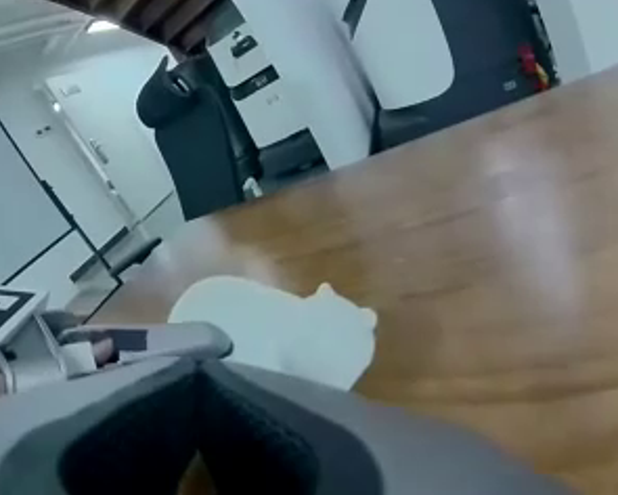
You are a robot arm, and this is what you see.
camera-nearest of the spot at (334, 317) and the spot at (206, 187)	the spot at (334, 317)
the spot at (135, 124) distance from viewpoint	3271 millimeters
camera depth of the spot at (325, 53)	1301 millimeters
the spot at (28, 208) depth	1116 millimeters
the spot at (210, 59) camera range	1676 millimeters
distance the spot at (273, 9) to the spot at (210, 59)	950 millimeters
measured depth of the spot at (273, 9)	929 millimeters
